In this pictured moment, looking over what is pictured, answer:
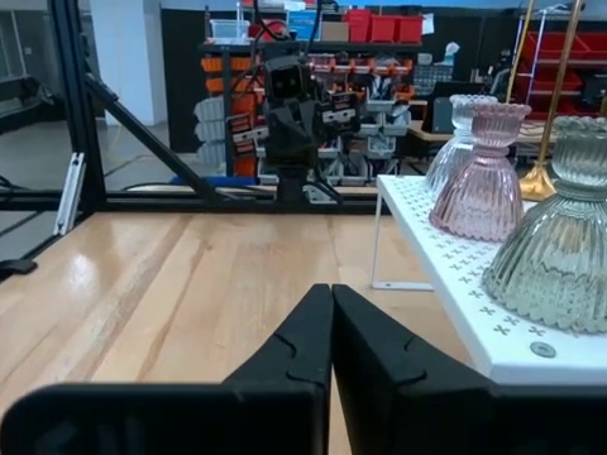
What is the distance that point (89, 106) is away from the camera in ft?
2.208

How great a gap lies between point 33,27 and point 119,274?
485.4cm

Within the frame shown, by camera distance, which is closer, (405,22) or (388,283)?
(388,283)

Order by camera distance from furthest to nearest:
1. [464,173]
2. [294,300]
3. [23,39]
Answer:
[23,39] → [294,300] → [464,173]

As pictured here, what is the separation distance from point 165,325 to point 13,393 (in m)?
0.139

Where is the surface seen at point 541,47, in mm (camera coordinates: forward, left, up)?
(4345, -2502, 1895)

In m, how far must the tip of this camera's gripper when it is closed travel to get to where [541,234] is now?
0.144

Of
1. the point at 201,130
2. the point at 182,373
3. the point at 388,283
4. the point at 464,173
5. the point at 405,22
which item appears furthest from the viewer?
the point at 201,130

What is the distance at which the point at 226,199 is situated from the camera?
2.434 feet

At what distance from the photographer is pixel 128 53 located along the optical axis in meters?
4.302

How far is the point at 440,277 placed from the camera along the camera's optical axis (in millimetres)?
241

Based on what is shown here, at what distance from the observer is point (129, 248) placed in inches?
23.44

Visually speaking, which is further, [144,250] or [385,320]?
[144,250]

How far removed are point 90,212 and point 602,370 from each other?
763 millimetres

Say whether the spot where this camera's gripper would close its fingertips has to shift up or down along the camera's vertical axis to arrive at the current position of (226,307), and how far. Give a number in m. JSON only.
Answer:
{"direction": "down", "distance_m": 0.071}

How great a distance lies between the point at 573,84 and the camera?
4.418m

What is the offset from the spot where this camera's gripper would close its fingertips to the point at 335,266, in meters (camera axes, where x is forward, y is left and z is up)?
(0.450, -0.037, -0.034)

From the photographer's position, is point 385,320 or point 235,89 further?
point 235,89

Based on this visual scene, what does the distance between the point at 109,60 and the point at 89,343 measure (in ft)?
15.752

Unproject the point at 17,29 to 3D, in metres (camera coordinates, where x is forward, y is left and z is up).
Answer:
(4.054, 2.962, 2.046)

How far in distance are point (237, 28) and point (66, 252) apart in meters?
2.643

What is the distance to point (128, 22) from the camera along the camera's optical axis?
13.811 ft

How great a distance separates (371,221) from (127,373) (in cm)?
48.3

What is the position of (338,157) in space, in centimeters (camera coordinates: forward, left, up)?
(236.1, -19.8, 40.4)

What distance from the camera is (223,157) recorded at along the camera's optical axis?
288.6cm

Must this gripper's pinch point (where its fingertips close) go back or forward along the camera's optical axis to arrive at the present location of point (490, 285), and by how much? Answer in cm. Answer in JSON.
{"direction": "forward", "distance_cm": 11.6}

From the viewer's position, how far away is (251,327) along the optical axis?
42.0 cm
